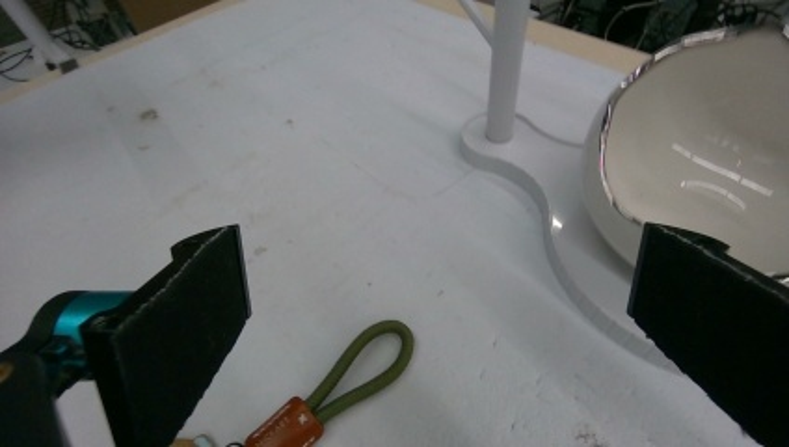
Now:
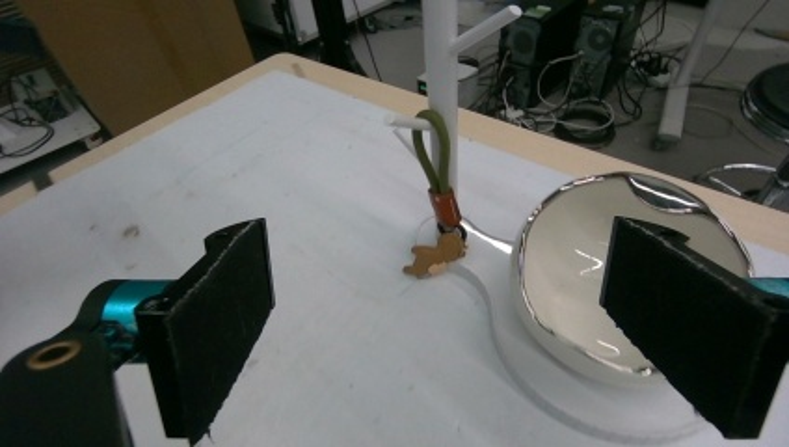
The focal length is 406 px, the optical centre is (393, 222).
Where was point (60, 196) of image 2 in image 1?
[83, 80]
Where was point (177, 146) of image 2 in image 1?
[206, 38]
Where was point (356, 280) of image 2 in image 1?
[387, 176]
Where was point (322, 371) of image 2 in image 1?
[338, 266]
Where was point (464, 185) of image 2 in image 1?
[525, 87]
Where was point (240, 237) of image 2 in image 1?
on the gripper
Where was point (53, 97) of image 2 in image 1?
[103, 20]
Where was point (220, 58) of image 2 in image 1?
out of view
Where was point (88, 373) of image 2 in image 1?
on the gripper
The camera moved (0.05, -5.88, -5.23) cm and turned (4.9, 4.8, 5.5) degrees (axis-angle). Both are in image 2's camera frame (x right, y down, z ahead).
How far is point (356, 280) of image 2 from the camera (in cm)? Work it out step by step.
Match in image 1: (387, 176)
Lens distortion: small
With the camera's turn undone = (387, 176) rotated by (-4.9, -4.8, -5.5) degrees = (350, 213)
Disparity in y = 213 − 280 = -67 px
Pixels from centre = 213 − 222 = -9 px
Depth = (focal length × move down − pixels from centre × move ahead) / disparity = (406 × (-5.88) − (-9) × (-5.23)) / (-67) = (-2387.28 − 47.07) / (-67) = -2434.35 / (-67) = 36.3 cm
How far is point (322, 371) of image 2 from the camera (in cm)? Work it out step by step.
Match in image 1: (338, 266)
Lens distortion: small
With the camera's turn undone = (338, 266) rotated by (-4.9, -4.8, -5.5) degrees = (308, 309)
Disparity in y = 309 − 371 = -62 px
Pixels from centre = 309 − 222 = 87 px
Depth = (focal length × move down − pixels from centre × move ahead) / disparity = (406 × (-5.88) − 87 × (-5.23)) / (-62) = (-2387.28 − (-455.01)) / (-62) = -1932.27 / (-62) = 31.2 cm
